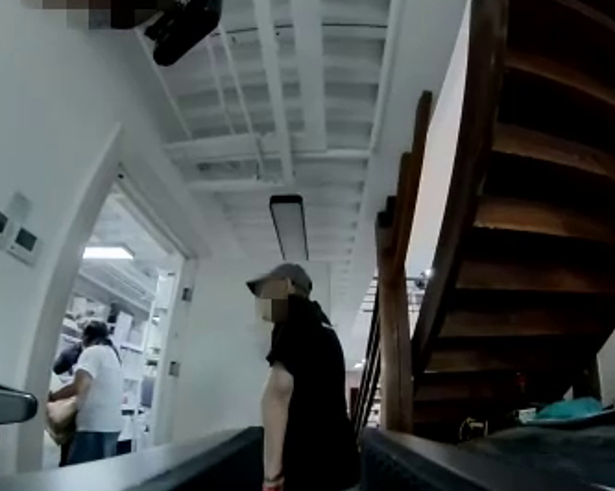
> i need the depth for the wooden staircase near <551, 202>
around 96.8 centimeters
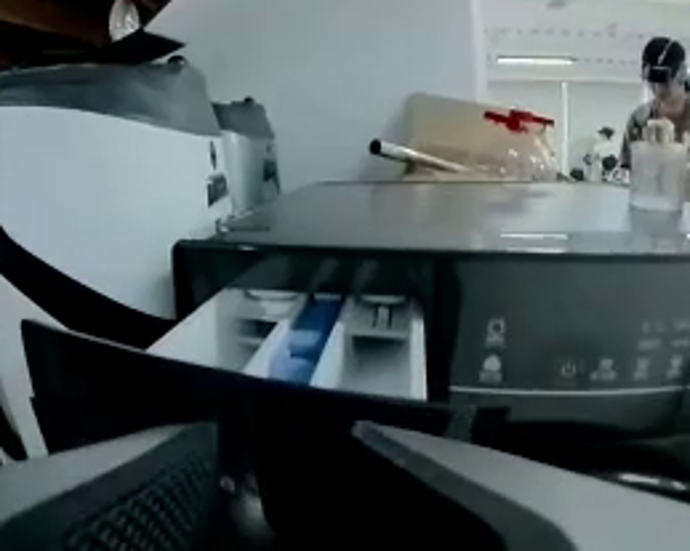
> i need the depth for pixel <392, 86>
around 156.3 centimeters
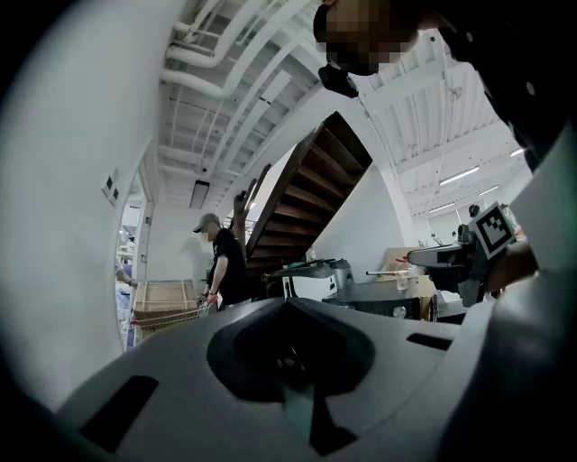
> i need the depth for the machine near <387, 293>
around 64.1 centimeters
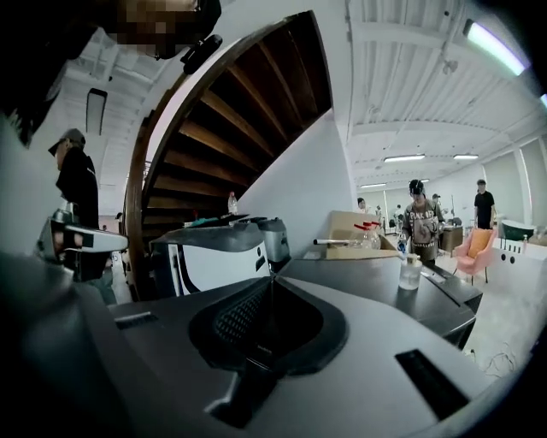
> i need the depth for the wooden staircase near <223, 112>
around 81.4 centimeters
